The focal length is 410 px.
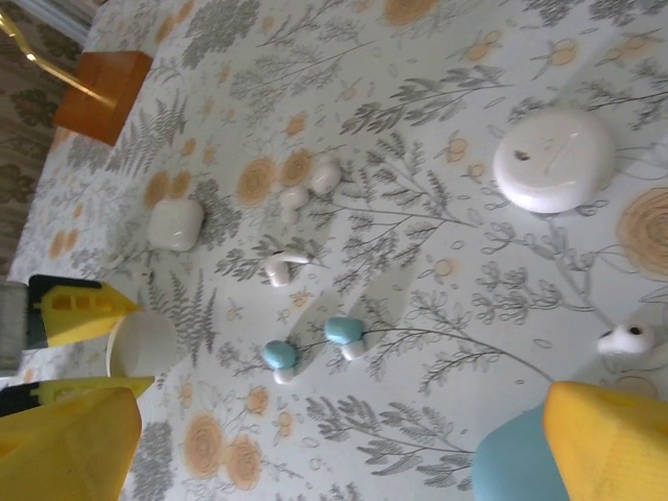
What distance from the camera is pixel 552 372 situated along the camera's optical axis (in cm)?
17.2

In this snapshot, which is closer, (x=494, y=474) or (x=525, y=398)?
(x=494, y=474)

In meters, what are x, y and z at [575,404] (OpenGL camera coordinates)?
(0.049, -0.032, -0.082)

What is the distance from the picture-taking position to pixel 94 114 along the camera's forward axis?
524mm

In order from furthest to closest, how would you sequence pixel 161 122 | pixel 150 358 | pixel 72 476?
pixel 161 122 → pixel 150 358 → pixel 72 476

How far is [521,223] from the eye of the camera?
19.6 cm

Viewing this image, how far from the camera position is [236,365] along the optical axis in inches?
10.99

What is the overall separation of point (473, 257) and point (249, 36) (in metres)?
0.32

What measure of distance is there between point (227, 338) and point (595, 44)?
0.919ft

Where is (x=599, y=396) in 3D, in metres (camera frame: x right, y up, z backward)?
(0.053, -0.029, -0.081)

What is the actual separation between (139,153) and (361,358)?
0.37m

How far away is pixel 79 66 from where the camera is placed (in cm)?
60.8

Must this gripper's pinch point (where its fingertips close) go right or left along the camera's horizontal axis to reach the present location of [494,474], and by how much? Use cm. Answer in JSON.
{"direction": "right", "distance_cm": 5.8}

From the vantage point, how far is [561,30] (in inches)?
8.28

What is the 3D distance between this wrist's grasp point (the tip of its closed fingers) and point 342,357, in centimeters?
14.2

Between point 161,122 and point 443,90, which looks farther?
point 161,122

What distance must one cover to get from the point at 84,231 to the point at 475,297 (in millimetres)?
469

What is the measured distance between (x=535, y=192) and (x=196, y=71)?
38.1 cm

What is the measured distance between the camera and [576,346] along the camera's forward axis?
170mm

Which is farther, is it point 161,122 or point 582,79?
point 161,122

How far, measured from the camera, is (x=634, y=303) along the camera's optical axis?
6.39 inches

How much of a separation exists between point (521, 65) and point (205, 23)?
369mm

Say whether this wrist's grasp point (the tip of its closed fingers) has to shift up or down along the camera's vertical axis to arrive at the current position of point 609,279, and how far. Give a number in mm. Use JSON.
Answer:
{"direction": "up", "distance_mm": 23}

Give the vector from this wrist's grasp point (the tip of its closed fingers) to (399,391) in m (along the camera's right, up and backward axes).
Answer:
(0.031, -0.037, -0.115)

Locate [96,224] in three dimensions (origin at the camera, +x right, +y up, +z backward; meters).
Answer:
(-0.279, 0.029, -0.468)

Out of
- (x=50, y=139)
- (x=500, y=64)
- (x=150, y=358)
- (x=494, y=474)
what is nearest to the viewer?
(x=494, y=474)

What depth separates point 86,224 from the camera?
485 millimetres
